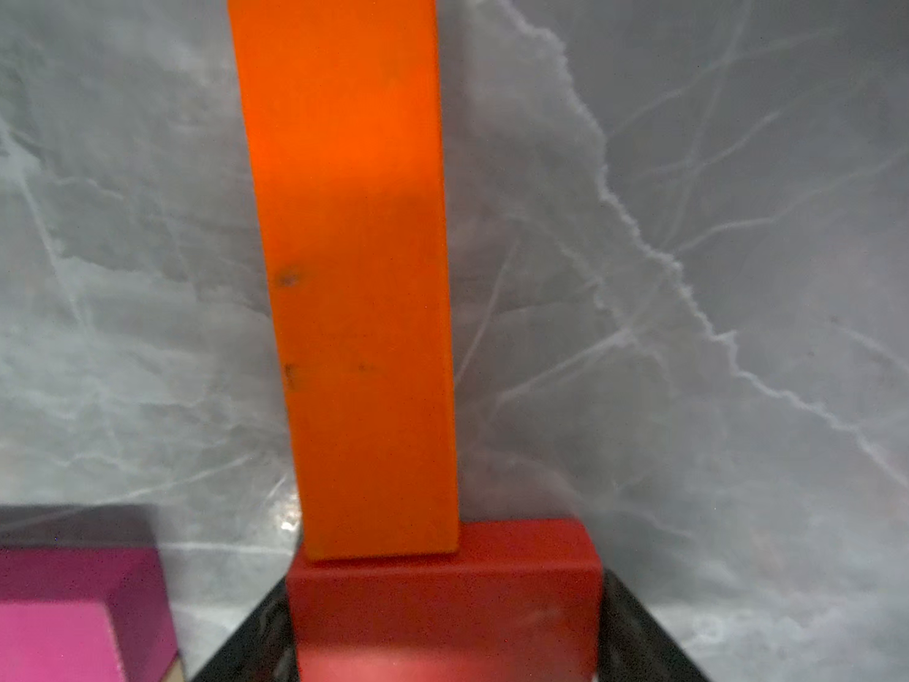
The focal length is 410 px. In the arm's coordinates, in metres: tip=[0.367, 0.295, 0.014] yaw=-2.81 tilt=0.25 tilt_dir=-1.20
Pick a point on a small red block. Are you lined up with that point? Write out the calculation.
Small red block: pixel (443, 611)
Where the gripper would land: (431, 595)
Gap right in the picture ≈ 0.002 m
Gap up in the picture ≈ 0.009 m, after correcting for the viewing angle (in raw pixels, the point is below the landing spot)
Picture right, in the arm's axes = (cos(yaw), sin(yaw)) = (cos(-2.81), sin(-2.81)) = (-0.946, -0.326)
Picture up, in the arm's axes = (-sin(yaw), cos(yaw)) = (0.326, -0.946)
Move = gap right × picture right + gap up × picture up = 0.002 × (-0.946, -0.326) + 0.009 × (0.326, -0.946) = (0.001, -0.009) m
Target = tip + move = (0.367, 0.295) + (0.001, -0.009) = (0.368, 0.286) m
Length of the move = √(0.001² + (-0.009)²) = 0.009 m
Lined up (within 0.02 m)? 0.009 < 0.02, so yes
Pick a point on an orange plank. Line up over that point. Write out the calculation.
Orange plank: pixel (357, 286)
Where the gripper would land: (431, 595)
Gap right in the picture ≈ -0.013 m
Gap up in the picture ≈ 0.067 m
Picture right, in the arm's axes = (cos(yaw), sin(yaw)) = (cos(-2.81), sin(-2.81)) = (-0.946, -0.326)
Picture up, in the arm's axes = (-sin(yaw), cos(yaw)) = (0.326, -0.946)
Move = gap right × picture right + gap up × picture up = -0.013 × (-0.946, -0.326) + 0.067 × (0.326, -0.946) = (0.034, -0.059) m
Target = tip + move = (0.367, 0.295) + (0.034, -0.059) = (0.401, 0.236) m
Length of the move = √(0.034² + (-0.059)²) = 0.068 m
Lined up before the move (within 0.02 m)? 0.068 ≥ 0.02, so no
